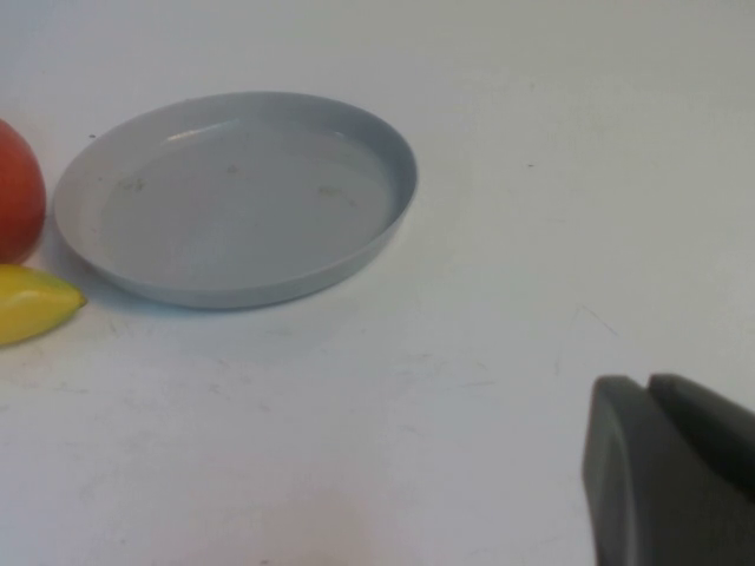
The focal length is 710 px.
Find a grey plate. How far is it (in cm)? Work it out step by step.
Pixel: (236, 202)
Edges: (55, 224), (416, 179)
Span in the image = √((416 - 55)² + (224 - 179)²) = 364 px
Physical span ≈ 18.1 cm
Depth = focal length × physical span / span in the image = 710 × 18.1 / 364 = 35.3 cm
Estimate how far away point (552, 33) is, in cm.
54.4
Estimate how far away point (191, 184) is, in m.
0.39
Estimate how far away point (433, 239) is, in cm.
35.7
